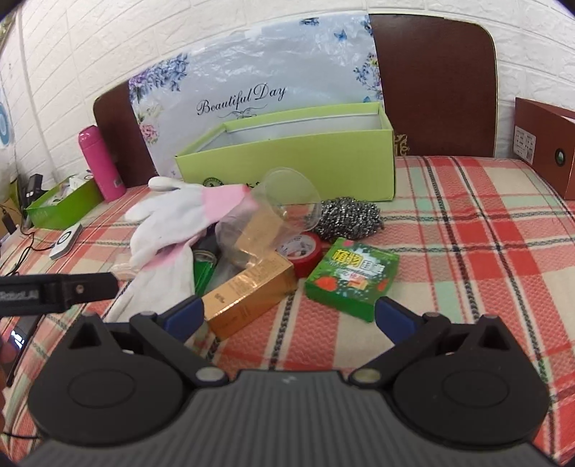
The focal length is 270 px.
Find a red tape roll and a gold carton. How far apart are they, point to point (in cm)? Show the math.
Red tape roll: at (302, 250), depth ≈ 24.1 cm
Gold carton: at (232, 305), depth ≈ 18.9 cm
Difference across the image ≈ 6.6 cm
Depth difference = 24.1 - 18.9 = 5.2 cm
Total distance = sqrt(difference across the image^2 + depth difference^2) = sqrt(6.6^2 + 5.2^2) = 8.4 cm
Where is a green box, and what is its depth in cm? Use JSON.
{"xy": [342, 146], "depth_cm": 27.2}
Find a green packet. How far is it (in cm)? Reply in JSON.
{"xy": [356, 273], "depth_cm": 20.5}
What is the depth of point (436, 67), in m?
0.31
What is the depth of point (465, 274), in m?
0.20
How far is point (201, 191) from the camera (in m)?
0.29
